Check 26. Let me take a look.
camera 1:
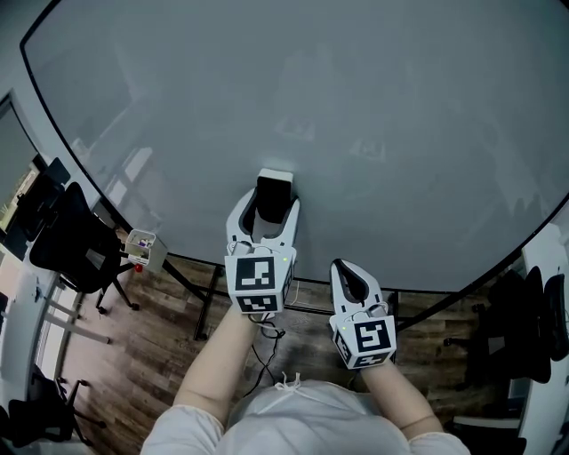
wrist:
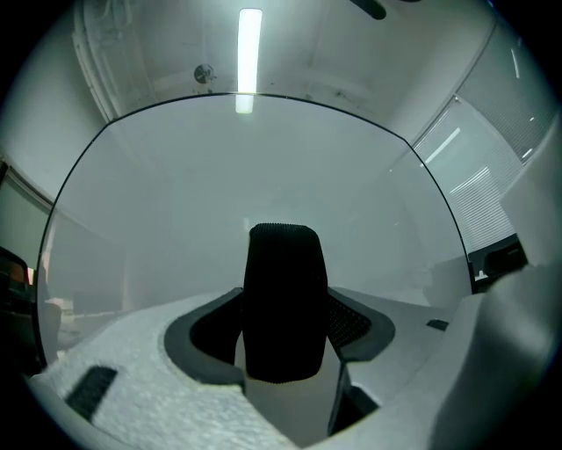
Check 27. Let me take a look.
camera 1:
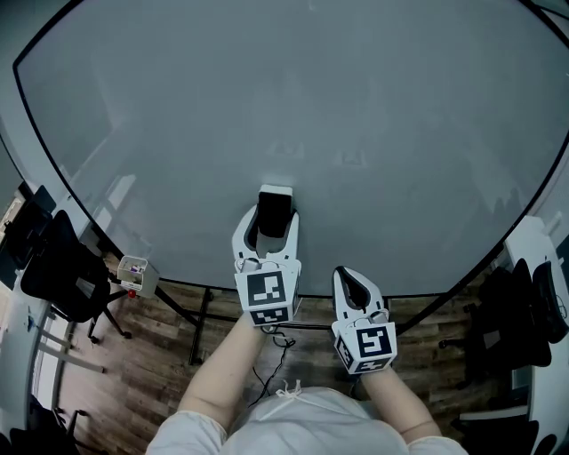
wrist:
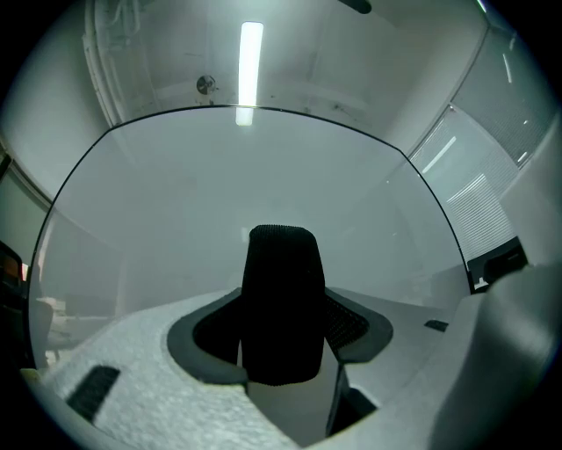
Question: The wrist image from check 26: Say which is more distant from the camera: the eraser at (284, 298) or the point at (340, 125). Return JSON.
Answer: {"answer": "point at (340, 125)"}

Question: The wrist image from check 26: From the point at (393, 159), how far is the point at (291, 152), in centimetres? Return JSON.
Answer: {"answer_cm": 29.9}

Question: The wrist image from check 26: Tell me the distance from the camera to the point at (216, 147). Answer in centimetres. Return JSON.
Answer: {"answer_cm": 16.2}

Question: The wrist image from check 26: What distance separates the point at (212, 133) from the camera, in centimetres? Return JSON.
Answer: {"answer_cm": 17.4}

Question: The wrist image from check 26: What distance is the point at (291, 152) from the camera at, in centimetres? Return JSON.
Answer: {"answer_cm": 18.1}

